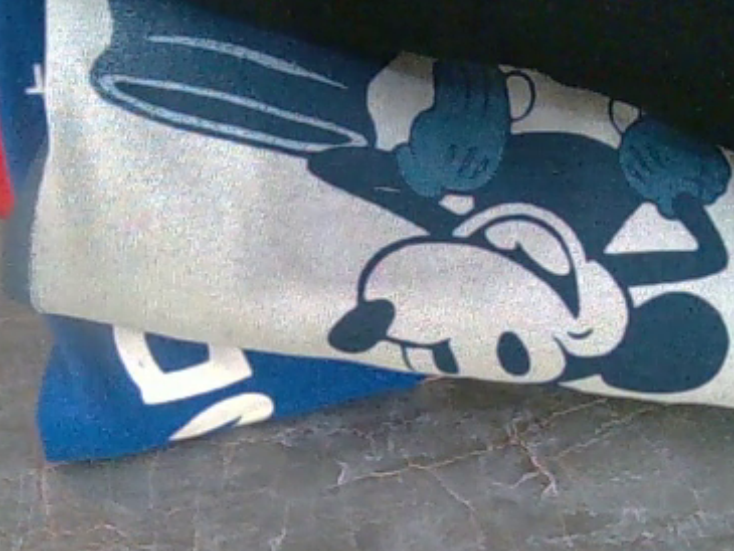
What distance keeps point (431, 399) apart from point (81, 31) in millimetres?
113

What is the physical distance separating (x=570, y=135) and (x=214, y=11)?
0.222ft

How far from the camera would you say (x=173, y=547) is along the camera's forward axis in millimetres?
171

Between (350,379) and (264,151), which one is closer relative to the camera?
(264,151)

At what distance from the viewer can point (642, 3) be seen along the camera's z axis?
0.127 meters

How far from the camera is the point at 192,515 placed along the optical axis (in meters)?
0.176

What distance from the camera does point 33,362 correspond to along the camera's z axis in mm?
210

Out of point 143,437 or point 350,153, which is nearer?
point 350,153

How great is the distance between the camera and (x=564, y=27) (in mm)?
130

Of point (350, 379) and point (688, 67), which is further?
point (350, 379)

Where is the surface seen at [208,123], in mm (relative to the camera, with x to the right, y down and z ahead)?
(-28, -26, 139)

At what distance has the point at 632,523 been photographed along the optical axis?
17.0 cm

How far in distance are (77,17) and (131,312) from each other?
55 millimetres

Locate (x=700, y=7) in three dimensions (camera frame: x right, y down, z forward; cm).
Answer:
(5.2, -4.1, 12.6)

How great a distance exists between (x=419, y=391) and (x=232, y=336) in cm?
5.9

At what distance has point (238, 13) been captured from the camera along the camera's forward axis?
0.137 metres

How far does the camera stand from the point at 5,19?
0.514 ft

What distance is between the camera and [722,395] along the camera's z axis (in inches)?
6.40

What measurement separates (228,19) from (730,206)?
0.328ft

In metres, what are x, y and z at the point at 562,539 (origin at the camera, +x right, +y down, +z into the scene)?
(0.042, 0.058, 0.168)
